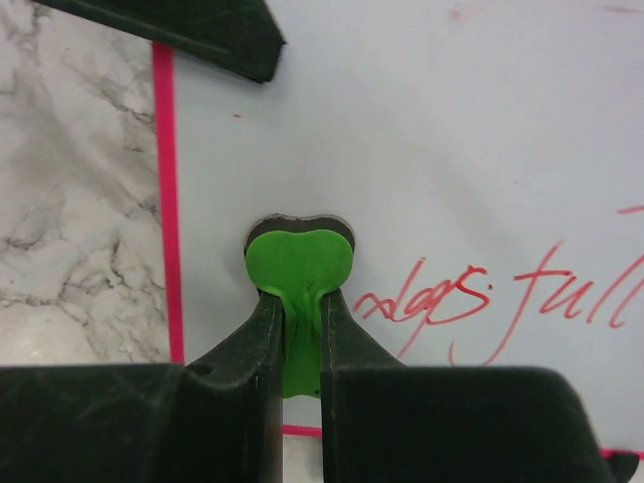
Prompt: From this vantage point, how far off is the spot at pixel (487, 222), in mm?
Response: 147 mm, roughly.

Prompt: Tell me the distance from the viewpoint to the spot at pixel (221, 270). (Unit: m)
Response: Estimated at 0.150 m.

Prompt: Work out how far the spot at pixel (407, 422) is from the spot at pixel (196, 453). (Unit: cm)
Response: That's roughly 2.3 cm.

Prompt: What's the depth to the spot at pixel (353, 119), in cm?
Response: Looks like 12.6 cm.

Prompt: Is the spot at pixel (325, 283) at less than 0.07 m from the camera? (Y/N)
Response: N

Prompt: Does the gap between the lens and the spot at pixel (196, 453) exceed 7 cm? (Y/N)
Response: N

